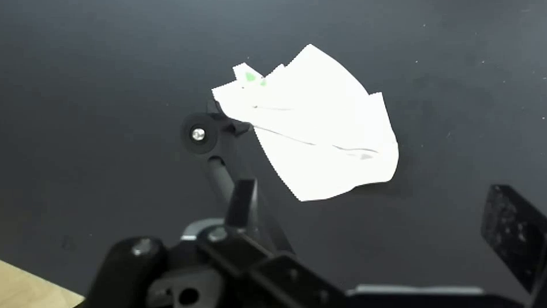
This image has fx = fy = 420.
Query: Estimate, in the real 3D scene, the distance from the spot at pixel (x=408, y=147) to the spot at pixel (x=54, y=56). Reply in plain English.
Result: The actual distance between the spot at pixel (x=408, y=147) and the spot at pixel (x=54, y=56) is close to 0.434 meters.
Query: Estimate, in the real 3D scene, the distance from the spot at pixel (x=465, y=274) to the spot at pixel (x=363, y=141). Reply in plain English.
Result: The actual distance between the spot at pixel (x=465, y=274) and the spot at pixel (x=363, y=141) is close to 0.177 meters.
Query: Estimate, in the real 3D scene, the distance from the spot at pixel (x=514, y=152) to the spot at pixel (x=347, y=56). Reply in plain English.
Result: The actual distance between the spot at pixel (x=514, y=152) and the spot at pixel (x=347, y=56) is close to 0.198 meters.
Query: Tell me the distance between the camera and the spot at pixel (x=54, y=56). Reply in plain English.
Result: By my estimate, the spot at pixel (x=54, y=56) is 0.529 meters from the camera.
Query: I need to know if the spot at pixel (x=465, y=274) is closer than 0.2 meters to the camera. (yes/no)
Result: No.
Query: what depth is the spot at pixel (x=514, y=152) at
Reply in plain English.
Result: Measured from the camera, the spot at pixel (x=514, y=152) is 0.422 meters away.
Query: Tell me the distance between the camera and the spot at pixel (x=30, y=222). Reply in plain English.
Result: Looking through the camera, the spot at pixel (x=30, y=222) is about 0.547 meters away.
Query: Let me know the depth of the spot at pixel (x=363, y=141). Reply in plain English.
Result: Looking through the camera, the spot at pixel (x=363, y=141) is about 0.454 meters away.
